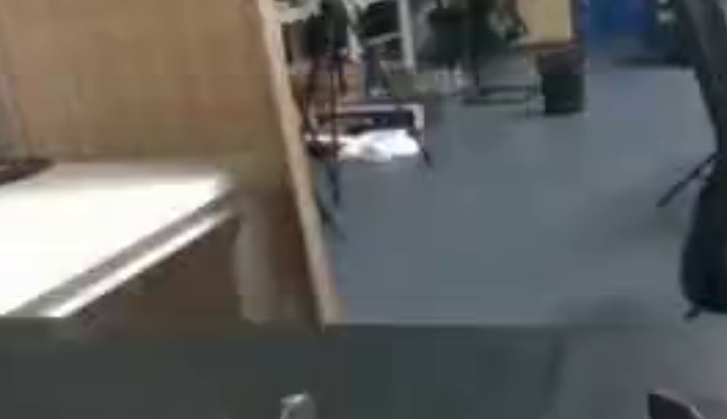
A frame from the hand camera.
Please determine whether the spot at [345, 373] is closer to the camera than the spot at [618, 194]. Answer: yes
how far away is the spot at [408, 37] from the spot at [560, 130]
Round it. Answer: about 2.3 metres
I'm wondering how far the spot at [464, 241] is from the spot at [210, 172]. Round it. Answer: about 2.3 metres
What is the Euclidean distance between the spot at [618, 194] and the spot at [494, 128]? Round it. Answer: about 1.7 metres
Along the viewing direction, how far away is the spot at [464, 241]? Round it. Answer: about 3.5 metres
